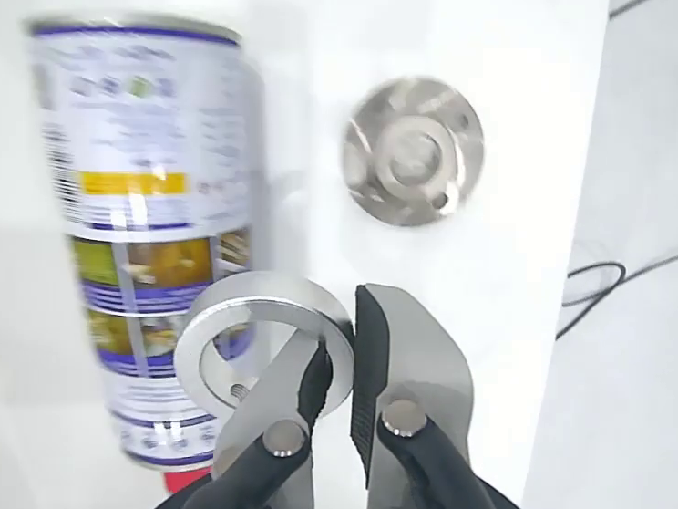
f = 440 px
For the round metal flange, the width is fifty-six millimetres.
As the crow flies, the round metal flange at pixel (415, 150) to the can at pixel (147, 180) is ninety-five millimetres.
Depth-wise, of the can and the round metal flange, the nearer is the can.
